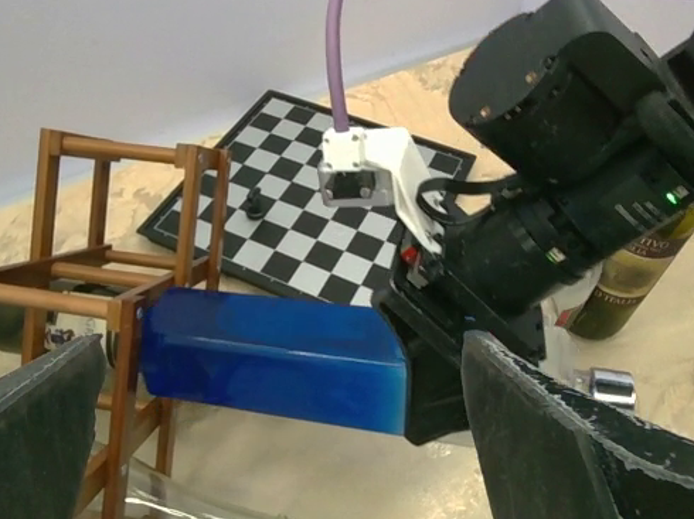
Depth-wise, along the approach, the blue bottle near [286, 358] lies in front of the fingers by 11.1 cm.
